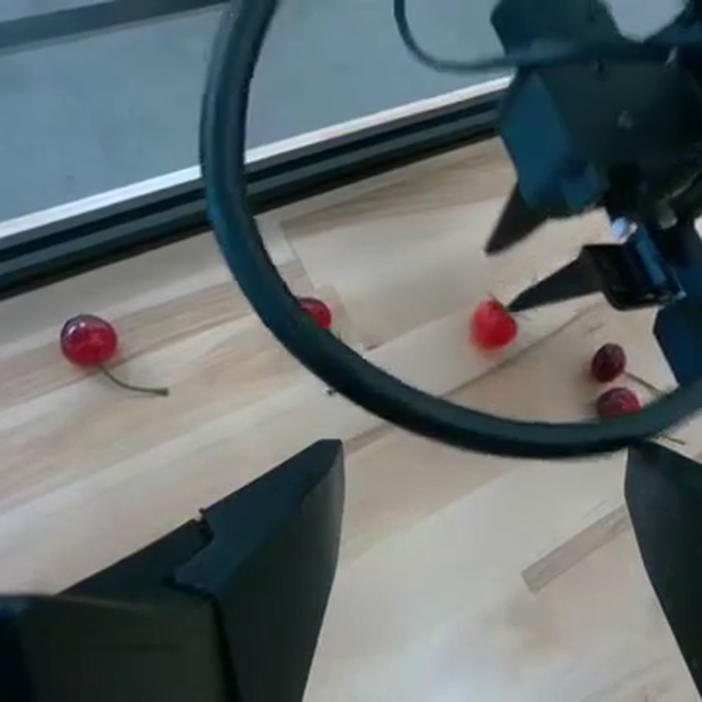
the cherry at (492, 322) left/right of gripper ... Right.
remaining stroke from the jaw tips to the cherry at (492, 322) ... 225 millimetres.
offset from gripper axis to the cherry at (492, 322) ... 22 millimetres right and 42 millimetres down.
